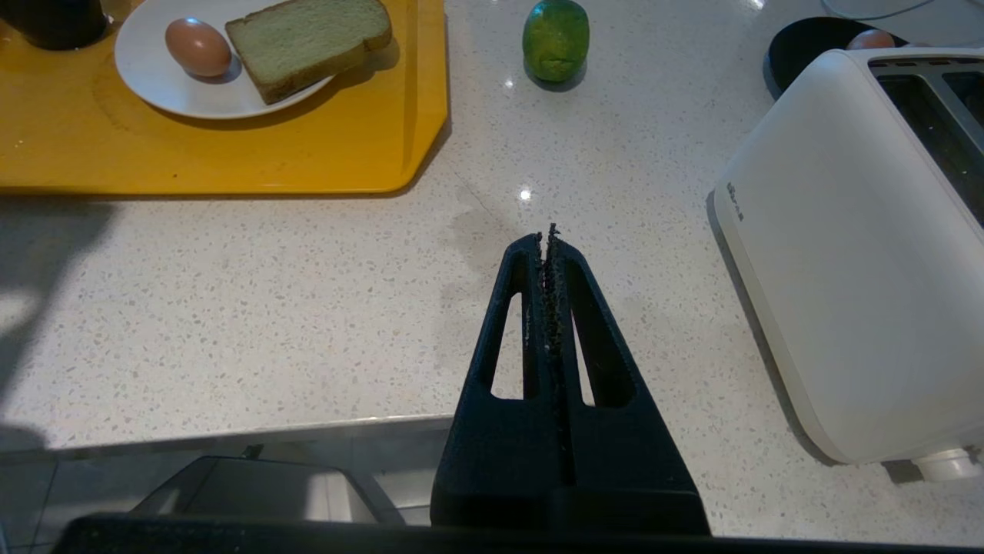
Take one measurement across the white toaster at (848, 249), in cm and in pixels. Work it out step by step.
True span ~ 23.8 cm
Opposite edges: (848, 51), (848, 462)
Span in the image = 462 - 51 = 411 px
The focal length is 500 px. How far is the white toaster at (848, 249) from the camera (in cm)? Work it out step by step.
Distance = focal length * true span / span in the image = 500 * 23.8 / 411 = 29.0 cm
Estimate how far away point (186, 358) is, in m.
0.324
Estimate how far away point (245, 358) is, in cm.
32.7
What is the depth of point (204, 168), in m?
0.395
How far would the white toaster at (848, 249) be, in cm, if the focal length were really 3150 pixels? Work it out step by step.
Distance = focal length * true span / span in the image = 3150 * 23.8 / 411 = 182.4 cm
